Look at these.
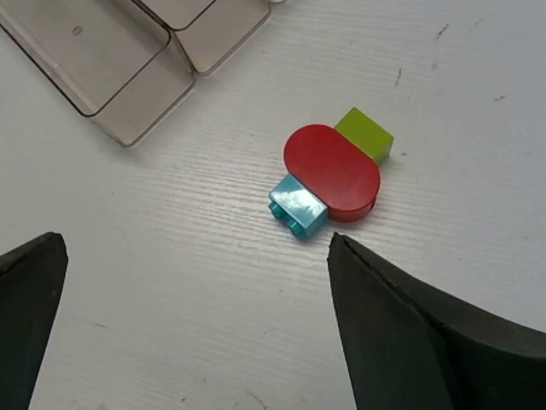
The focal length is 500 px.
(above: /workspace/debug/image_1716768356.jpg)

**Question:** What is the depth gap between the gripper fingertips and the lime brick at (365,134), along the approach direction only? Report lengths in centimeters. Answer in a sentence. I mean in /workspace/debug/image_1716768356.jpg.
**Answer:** In the gripper's forward direction, the gap from the tips to the lime brick at (365,134) measures 13.3 centimetres.

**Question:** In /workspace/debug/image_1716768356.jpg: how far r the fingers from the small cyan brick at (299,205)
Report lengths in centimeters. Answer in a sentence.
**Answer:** The straight-line distance between the gripper tips and the small cyan brick at (299,205) is 15.5 centimetres.

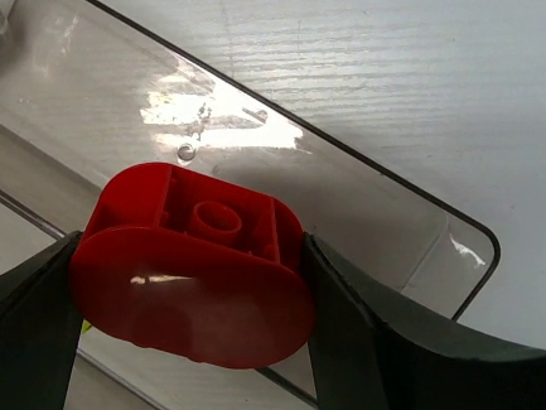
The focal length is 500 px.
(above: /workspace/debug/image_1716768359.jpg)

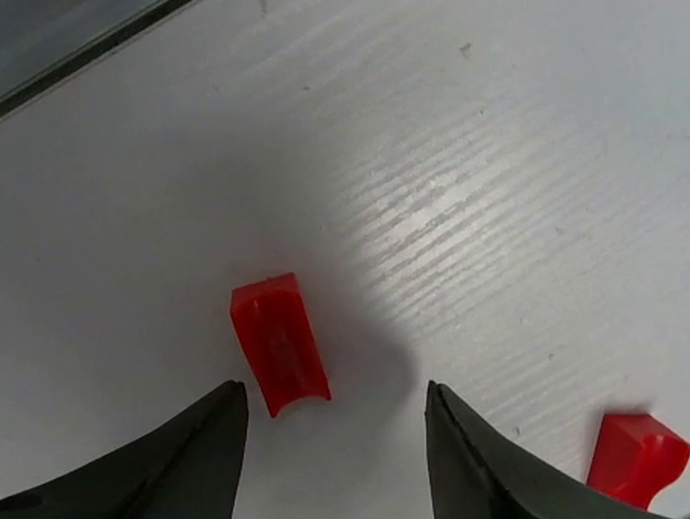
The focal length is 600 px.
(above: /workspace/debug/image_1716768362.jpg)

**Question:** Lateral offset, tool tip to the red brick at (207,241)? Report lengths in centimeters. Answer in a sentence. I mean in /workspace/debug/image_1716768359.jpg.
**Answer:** Laterally, the red brick at (207,241) lies away from the gripper tips by 0.4 centimetres to the right.

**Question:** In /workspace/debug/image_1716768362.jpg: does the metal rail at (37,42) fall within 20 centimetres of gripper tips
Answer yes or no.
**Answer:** Yes

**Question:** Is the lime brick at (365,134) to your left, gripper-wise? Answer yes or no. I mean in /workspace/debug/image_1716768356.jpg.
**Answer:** No

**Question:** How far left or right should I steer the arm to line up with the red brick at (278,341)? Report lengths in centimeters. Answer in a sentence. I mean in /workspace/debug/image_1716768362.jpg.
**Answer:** The lateral move that lines the hand up with the red brick at (278,341) is 1.3 centimetres to the left.

